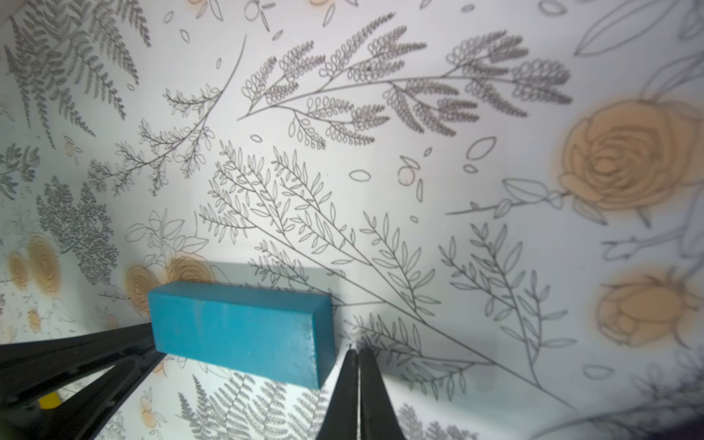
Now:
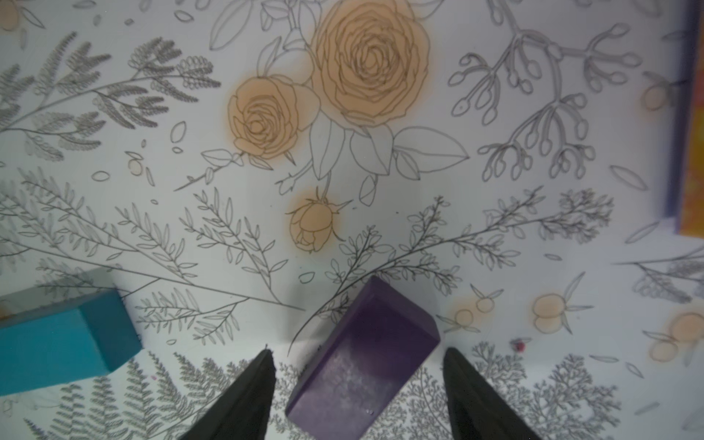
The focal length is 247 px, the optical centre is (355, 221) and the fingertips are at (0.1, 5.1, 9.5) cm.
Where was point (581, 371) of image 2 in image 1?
out of view
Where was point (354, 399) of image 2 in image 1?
out of view
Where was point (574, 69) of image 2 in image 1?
out of view
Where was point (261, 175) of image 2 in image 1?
[584, 227]
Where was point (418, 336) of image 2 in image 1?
out of view
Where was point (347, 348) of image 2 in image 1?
out of view
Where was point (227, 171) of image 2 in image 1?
[532, 209]
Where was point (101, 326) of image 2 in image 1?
[321, 337]
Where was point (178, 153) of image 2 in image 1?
[469, 173]
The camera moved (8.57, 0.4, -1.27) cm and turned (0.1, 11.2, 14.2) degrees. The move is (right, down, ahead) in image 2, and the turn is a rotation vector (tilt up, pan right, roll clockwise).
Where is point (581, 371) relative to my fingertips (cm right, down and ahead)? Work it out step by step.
In image 1: out of view, so can't triangulate
Estimated depth ≈ 9.6 cm
Right of the camera ≈ 8.9 cm
Down from the camera ≈ 5.5 cm
From the fingertips = (right, down, depth) − fingertips = (8.9, 5.5, 9.6) − (0.1, 5.1, 9.5) = (8.8, 0.4, 0.1) cm
Would closing now pinch that exact spot? no
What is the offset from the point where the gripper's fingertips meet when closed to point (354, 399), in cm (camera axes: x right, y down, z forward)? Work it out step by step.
In image 1: out of view, so can't triangulate
Estimated depth ≈ 8.8 cm
Right of the camera ≈ 0.0 cm
Down from the camera ≈ 6.0 cm
From the fingertips = (right, down, depth) − fingertips = (0.0, 6.0, 8.8) − (0.1, 5.1, 9.5) = (-0.1, 0.9, -0.7) cm
Would closing now pinch that exact spot? yes
